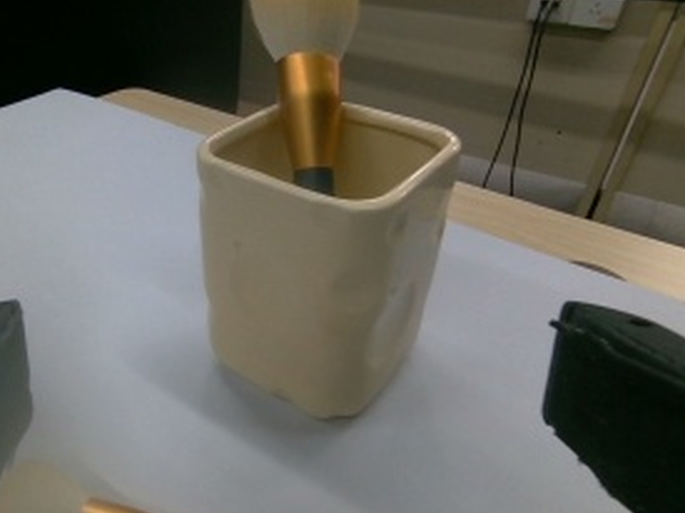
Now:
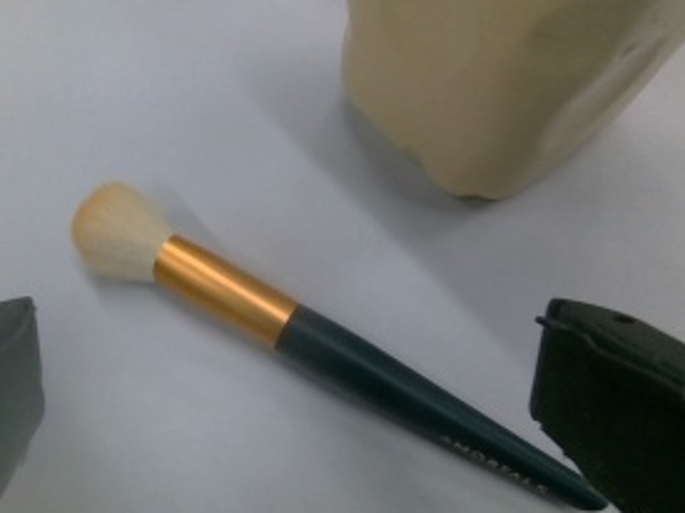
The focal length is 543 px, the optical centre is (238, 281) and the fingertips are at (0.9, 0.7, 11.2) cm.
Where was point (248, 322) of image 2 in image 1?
out of view
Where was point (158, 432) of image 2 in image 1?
out of view
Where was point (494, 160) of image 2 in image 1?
[341, 381]
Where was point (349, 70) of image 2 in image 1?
[218, 341]
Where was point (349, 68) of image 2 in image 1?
[218, 339]
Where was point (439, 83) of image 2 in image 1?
[286, 332]
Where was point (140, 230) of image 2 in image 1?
[59, 497]
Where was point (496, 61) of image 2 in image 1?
[318, 309]
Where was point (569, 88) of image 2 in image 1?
[369, 320]
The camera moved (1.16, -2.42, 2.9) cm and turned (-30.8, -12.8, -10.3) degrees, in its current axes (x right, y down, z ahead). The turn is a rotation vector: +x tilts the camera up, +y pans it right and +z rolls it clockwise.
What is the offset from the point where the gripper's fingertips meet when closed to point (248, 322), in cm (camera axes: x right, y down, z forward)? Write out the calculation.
Same point in image 1: out of view, so can't triangulate
Estimated depth: about 16.9 cm
Right of the camera = (x - centre x) * depth / focal length = (248 - 238) * 16.9 / 543 = 0.3 cm
Down from the camera = (y - centre y) * depth / focal length = (322 - 281) * 16.9 / 543 = 1.3 cm
From the fingertips = (right, down, depth) - fingertips = (0.3, 1.3, 16.9) - (0.9, 0.7, 11.2) = (-0.6, 0.6, 5.7) cm
Between the fingers? no
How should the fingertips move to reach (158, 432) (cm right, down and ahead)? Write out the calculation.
Same point in image 1: out of view, so can't triangulate
Estimated depth: about 17.1 cm
Right of the camera = (x - centre x) * depth / focal length = (158 - 238) * 17.1 / 543 = -2.5 cm
Down from the camera = (y - centre y) * depth / focal length = (432 - 281) * 17.1 / 543 = 4.8 cm
From the fingertips = (right, down, depth) - fingertips = (-2.5, 4.8, 17.1) - (0.9, 0.7, 11.2) = (-3.4, 4.1, 5.9) cm
Between the fingers? no
